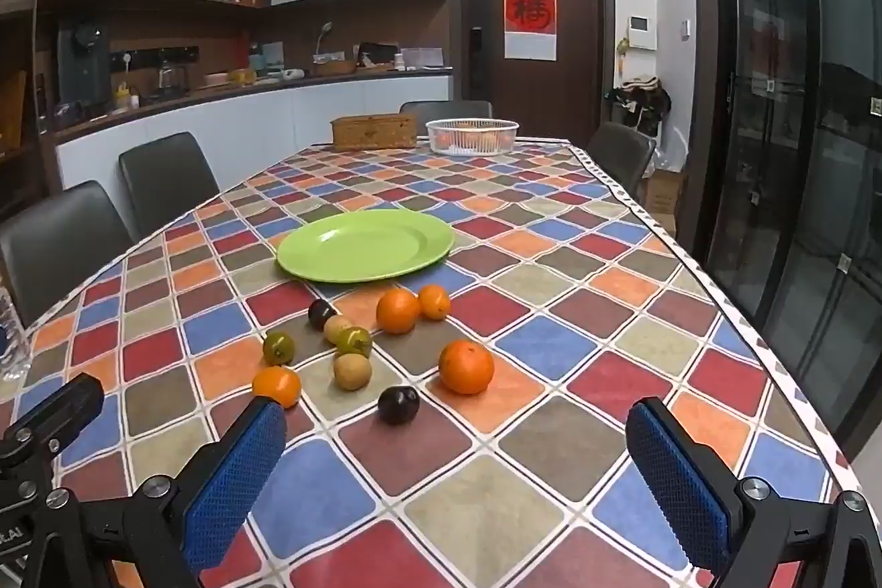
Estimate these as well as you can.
Compared with the green plate near (362, 245), the small orange near (467, 366) is, in distance from the camera, closer.
the depth move for the white basket near (448, 135) to reach the green plate near (362, 245), relative to the camera, is closer
The wooden box near (384, 129) reaches the small orange near (467, 366) after moving, by the camera's directions, 21.8 centimetres right, 49.0 centimetres down and 87.0 centimetres back.
In image terms, the vertical direction the green plate near (362, 245) must move to reach the wooden box near (384, 129) is up.
Along the image's vertical axis, the white basket near (448, 135) is displaced from the small orange near (467, 366) in this direction: up.
